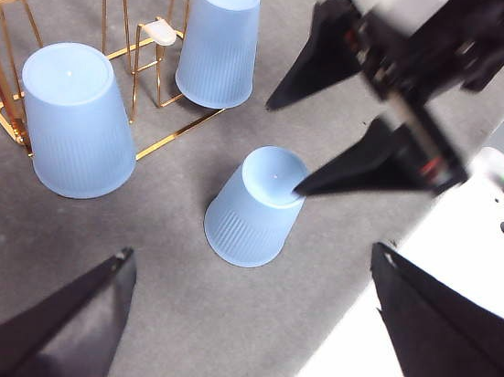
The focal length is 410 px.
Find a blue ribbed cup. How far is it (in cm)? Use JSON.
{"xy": [80, 134], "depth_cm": 28.7}
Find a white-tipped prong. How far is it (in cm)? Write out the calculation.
Pixel: (159, 29)
Edges: (151, 22), (172, 44)
Size in the image = sqrt((172 - 151)^2 + (44 - 22)^2) = 30 px
Physical size: about 2.5 cm
Distance = focal length * physical size / size in the image = 410 * 2.5 / 30 = 34.2 cm
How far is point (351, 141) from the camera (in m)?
0.511
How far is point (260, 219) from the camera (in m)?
0.325
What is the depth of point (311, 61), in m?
0.278
